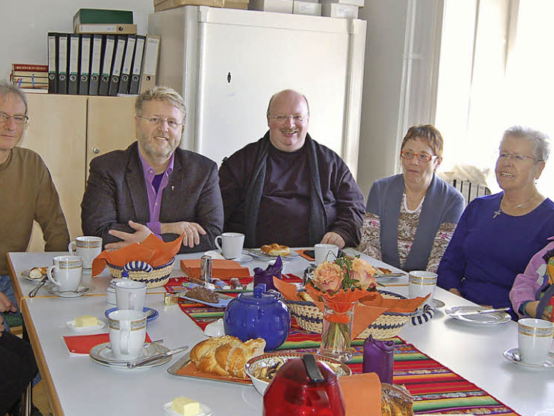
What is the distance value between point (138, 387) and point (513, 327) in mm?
1027

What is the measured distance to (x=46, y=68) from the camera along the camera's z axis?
3920 millimetres

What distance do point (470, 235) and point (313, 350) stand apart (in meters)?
1.29

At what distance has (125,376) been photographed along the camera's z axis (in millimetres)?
1353

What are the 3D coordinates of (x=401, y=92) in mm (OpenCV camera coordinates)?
(664, -612, 3841)

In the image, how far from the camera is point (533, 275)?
2.22 meters

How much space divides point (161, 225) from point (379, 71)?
200cm

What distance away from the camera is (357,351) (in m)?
1.58

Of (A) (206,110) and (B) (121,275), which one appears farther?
(A) (206,110)

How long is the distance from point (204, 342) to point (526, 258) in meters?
1.45

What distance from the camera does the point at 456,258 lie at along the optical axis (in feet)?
8.88

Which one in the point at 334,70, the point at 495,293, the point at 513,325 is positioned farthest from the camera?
the point at 334,70

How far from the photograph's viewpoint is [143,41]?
13.1 ft

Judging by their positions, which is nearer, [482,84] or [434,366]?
[434,366]

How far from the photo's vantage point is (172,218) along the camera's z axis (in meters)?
2.79

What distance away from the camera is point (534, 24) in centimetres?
361

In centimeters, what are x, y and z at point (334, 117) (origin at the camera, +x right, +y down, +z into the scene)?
(33, -51, 410)

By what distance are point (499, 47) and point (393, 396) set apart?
2.96m

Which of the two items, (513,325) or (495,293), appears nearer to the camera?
(513,325)

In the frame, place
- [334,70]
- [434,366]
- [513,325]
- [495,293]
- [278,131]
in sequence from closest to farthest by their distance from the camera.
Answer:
1. [434,366]
2. [513,325]
3. [495,293]
4. [278,131]
5. [334,70]

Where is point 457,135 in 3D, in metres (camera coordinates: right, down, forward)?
(0.94, -0.38, 3.75)

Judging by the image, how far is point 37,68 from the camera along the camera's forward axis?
389 cm

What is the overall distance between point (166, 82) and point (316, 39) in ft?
2.86
